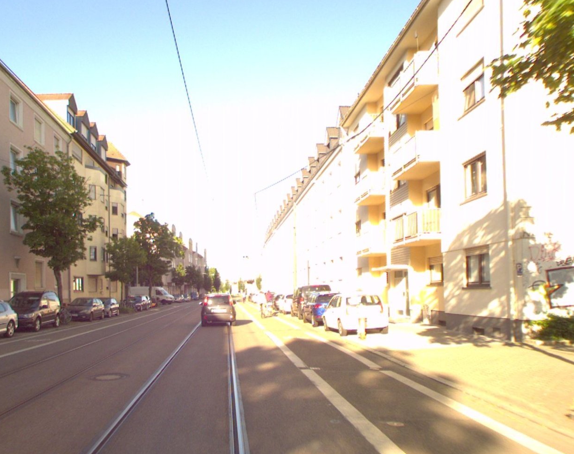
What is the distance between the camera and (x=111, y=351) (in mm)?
11033

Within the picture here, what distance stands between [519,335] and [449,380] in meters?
6.00

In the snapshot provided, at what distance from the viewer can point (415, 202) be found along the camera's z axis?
20348 mm

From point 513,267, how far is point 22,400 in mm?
12326

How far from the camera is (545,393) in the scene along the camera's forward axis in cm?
694

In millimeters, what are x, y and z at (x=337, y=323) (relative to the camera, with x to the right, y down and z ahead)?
(1683, 3430, 16358)

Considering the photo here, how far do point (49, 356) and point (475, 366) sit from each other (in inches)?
379

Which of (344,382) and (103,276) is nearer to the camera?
(344,382)

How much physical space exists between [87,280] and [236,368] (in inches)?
1293

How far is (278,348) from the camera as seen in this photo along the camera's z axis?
11.6 meters

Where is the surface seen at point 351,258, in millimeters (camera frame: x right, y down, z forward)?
(3745, 2035, 28788)

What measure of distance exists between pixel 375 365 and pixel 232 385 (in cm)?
370

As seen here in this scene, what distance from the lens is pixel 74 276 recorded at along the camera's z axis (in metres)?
33.8

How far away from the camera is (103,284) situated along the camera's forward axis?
42.0 m

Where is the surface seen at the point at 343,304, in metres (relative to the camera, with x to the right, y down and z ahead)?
(1.81, 2.66, 15.83)

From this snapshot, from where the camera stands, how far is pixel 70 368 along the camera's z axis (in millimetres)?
8558

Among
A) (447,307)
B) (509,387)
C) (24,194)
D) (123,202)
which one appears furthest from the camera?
(123,202)

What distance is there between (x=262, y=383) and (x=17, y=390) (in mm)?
3990

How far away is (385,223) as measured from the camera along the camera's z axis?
82.8 ft

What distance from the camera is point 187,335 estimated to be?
15564 millimetres

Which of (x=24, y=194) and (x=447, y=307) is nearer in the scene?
(x=447, y=307)

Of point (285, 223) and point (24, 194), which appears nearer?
point (24, 194)

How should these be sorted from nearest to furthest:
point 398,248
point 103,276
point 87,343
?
point 87,343 < point 398,248 < point 103,276
